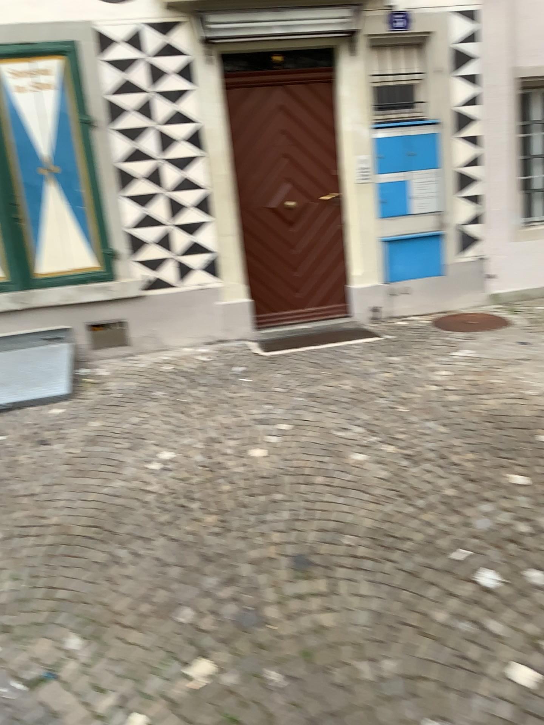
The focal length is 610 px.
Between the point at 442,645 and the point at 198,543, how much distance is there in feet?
3.60

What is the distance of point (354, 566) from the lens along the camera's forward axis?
2.35 metres

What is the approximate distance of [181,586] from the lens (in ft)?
7.73

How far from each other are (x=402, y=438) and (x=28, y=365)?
313 centimetres

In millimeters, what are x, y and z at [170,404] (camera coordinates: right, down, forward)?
(-719, 311, 4227)

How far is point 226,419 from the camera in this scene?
12.6 feet

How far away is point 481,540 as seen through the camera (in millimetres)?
2406

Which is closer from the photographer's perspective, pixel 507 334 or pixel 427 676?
pixel 427 676

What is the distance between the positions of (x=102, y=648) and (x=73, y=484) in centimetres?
131

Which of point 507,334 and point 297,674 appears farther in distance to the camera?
point 507,334

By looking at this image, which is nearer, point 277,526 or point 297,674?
point 297,674

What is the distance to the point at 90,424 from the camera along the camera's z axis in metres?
4.05

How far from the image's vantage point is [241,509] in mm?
2820

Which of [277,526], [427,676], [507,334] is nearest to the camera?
[427,676]

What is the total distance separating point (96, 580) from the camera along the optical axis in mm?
2449

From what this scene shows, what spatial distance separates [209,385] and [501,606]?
2.82 metres

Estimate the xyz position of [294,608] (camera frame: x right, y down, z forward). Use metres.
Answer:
(0.08, 0.89, 2.17)

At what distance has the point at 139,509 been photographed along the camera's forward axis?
293 centimetres

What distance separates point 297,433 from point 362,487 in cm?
72

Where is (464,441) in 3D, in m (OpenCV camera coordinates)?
(1.01, 0.43, 3.20)

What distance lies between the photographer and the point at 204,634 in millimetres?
2096

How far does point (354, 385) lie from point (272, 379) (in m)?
0.64

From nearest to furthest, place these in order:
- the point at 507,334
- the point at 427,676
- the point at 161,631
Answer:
the point at 427,676 → the point at 161,631 → the point at 507,334
